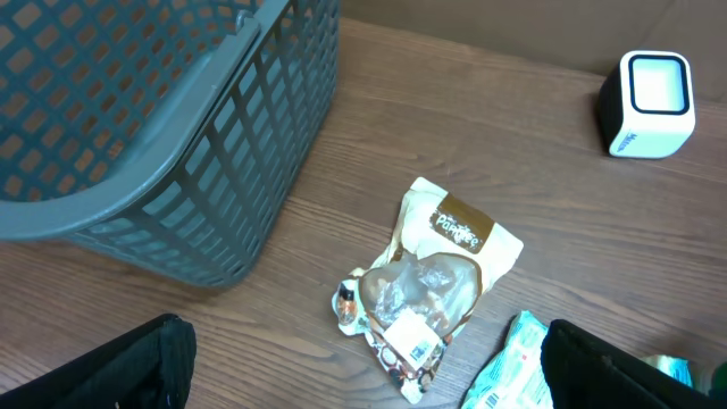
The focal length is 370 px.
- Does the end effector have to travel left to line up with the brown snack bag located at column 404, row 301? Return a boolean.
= False
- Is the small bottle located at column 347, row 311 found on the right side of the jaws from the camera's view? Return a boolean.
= False
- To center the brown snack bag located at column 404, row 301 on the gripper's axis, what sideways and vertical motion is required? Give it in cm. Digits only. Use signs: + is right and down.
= 4.2, 19.0
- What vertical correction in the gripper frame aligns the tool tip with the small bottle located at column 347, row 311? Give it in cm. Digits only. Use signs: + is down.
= 19.8
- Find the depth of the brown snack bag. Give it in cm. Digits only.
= 39.0
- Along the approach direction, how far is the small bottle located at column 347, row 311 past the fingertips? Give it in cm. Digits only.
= 22.8
